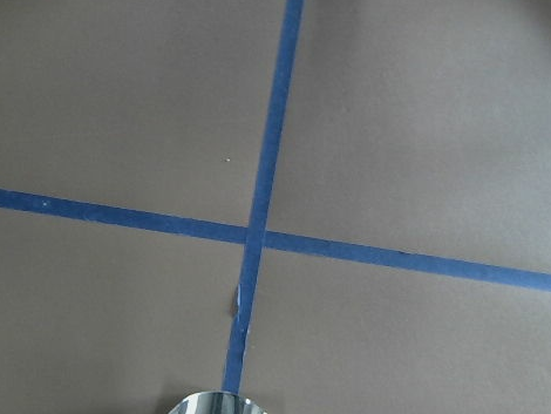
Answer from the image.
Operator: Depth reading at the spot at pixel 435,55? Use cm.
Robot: Roughly 33.1 cm
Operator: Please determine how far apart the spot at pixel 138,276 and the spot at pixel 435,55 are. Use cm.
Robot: Roughly 21.7 cm
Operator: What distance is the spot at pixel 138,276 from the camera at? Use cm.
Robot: Roughly 30.1 cm
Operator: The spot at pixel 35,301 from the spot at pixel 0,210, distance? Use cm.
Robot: Roughly 5.4 cm
